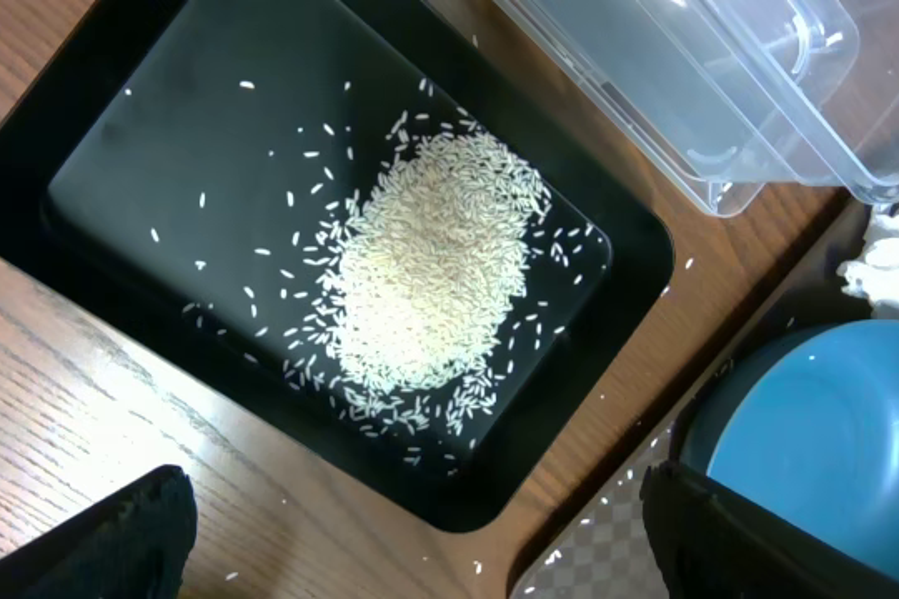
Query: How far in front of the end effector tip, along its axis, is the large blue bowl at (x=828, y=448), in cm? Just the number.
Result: 20.1
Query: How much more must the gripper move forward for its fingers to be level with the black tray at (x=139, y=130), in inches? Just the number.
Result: 7.2
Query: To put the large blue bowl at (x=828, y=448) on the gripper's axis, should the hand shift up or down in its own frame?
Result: down
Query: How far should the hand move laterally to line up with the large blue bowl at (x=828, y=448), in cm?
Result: right by 26.9
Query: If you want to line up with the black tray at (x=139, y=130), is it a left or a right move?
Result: left
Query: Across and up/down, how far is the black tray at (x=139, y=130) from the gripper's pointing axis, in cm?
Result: left by 12.6, up by 3.4
